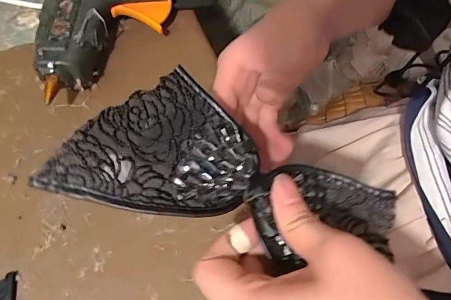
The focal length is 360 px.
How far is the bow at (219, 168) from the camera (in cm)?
21.7
